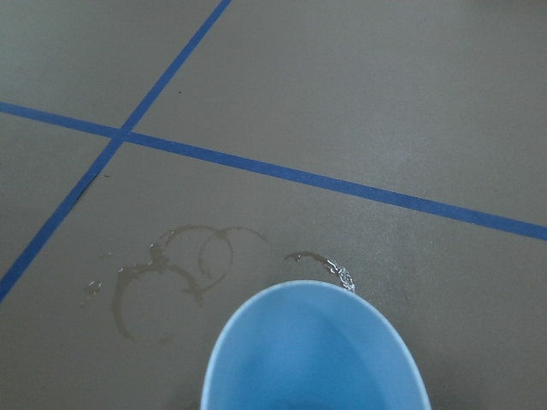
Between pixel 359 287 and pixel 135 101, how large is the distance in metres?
0.226

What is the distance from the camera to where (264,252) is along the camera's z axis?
0.235m

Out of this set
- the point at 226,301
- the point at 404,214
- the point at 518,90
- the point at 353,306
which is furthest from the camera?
the point at 518,90

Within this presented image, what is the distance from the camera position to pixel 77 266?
235 mm

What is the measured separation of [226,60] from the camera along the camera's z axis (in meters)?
0.342

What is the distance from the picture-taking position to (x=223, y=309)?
0.711 ft

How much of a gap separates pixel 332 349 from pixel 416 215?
12.0 cm

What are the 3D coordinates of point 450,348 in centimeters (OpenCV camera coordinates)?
(9.0, 7.4, 20.0)

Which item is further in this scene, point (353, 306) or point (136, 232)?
point (136, 232)

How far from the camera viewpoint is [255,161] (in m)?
0.275

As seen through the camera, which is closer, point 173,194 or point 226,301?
point 226,301

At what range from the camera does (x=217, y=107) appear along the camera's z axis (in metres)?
0.309

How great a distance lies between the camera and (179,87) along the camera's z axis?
324 mm

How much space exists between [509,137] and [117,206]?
0.901ft

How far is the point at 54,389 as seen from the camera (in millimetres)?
196

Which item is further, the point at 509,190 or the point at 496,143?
the point at 496,143

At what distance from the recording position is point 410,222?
243 millimetres

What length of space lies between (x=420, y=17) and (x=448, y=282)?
26.6 cm

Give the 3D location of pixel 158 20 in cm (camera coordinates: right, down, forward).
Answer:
(-11.2, -17.7, 38.2)

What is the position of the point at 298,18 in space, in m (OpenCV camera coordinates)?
(0.024, -0.176, 0.374)

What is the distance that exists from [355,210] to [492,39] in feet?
0.738

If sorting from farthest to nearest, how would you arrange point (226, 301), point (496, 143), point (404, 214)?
point (496, 143), point (404, 214), point (226, 301)

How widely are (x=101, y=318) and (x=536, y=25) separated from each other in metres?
0.423
